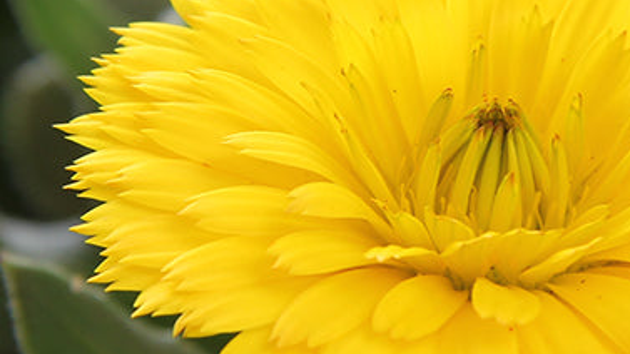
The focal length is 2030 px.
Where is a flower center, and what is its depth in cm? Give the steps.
Position in the image: (487, 171)
Endpoints: (416, 174), (550, 167)
Size in pixels = sqrt((550 - 416)**2 + (174 - 167)**2) = 134 px
Physical size ~ 1.0 cm
Depth = focal length * physical size / size in pixels = 2030 * 1.0 / 134 = 15.1 cm
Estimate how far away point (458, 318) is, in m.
0.147
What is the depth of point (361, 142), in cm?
15.9
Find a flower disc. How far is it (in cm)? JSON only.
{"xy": [495, 184], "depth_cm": 15.7}
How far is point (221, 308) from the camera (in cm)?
14.2
